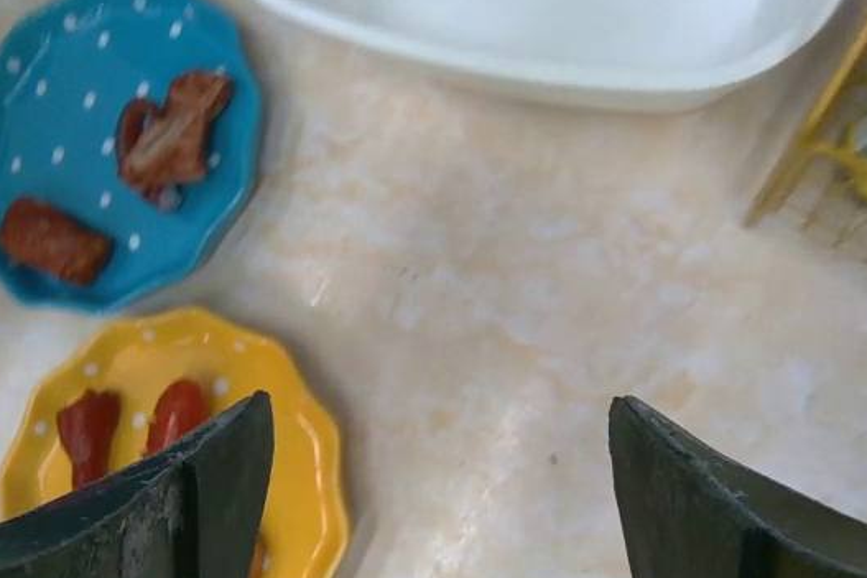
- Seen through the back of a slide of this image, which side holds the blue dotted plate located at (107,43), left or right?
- Right.
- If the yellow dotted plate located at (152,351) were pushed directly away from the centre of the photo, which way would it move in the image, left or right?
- Left.
